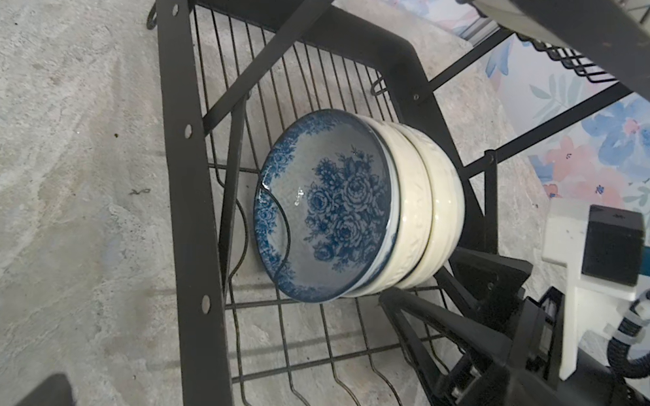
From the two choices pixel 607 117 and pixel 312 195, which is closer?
pixel 312 195

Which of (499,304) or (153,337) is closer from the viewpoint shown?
(153,337)

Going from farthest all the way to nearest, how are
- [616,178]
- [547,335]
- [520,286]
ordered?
[616,178]
[520,286]
[547,335]

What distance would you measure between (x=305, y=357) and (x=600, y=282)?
0.185m

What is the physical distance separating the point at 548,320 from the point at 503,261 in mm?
50

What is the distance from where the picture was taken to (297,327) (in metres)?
0.324

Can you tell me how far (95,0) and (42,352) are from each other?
239mm

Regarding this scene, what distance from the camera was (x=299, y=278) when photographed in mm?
301

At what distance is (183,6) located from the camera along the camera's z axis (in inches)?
11.02

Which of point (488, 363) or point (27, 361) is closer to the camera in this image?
point (27, 361)

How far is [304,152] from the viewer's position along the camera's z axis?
310 millimetres

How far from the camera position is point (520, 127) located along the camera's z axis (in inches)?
32.15

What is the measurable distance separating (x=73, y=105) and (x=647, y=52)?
0.304m

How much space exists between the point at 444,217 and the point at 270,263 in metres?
0.121

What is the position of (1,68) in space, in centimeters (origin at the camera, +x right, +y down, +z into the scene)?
(-20.3, -7.8, 25.1)

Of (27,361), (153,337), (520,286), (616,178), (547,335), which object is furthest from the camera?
(616,178)

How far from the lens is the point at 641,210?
0.692 m

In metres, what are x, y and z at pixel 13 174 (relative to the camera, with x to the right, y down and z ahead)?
(-0.178, -0.015, 0.236)

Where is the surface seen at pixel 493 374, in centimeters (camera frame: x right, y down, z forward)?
(9.2, 8.8, 26.7)

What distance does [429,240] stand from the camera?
0.279 meters

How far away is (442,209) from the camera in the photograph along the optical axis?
0.931 ft

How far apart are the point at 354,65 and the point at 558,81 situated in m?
0.445

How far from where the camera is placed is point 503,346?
0.269 metres
